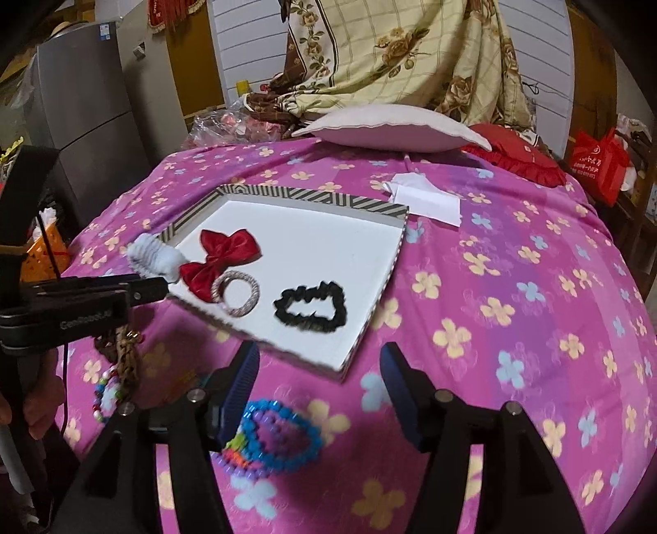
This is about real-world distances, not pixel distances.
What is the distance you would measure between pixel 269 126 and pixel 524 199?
0.845 metres

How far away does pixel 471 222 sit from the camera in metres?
0.330

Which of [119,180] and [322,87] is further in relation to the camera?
[119,180]

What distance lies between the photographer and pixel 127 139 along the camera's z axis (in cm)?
96.2

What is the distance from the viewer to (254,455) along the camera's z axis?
148 millimetres

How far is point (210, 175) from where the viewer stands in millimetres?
573

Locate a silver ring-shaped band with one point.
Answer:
[236, 294]

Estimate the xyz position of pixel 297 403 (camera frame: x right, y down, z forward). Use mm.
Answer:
(-16, 99, 187)

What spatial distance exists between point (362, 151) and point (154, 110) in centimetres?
157.3

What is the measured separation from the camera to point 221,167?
1.967ft

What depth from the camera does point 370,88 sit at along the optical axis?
0.713 m

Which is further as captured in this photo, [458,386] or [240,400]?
[458,386]

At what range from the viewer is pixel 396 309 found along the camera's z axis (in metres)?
0.237

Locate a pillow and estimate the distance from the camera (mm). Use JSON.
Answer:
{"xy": [394, 125], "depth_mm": 422}

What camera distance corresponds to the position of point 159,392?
19.6 centimetres

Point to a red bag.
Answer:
(600, 164)

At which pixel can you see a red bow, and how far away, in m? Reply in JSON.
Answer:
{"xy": [222, 259], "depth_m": 0.295}

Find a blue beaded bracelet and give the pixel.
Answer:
[279, 436]

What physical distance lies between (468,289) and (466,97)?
0.855 meters

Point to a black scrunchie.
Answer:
(312, 308)

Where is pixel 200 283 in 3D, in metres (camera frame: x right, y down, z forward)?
(-0.137, 0.003, 0.272)

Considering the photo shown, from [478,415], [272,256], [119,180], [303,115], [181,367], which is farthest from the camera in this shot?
[119,180]

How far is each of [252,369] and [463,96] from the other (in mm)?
1027
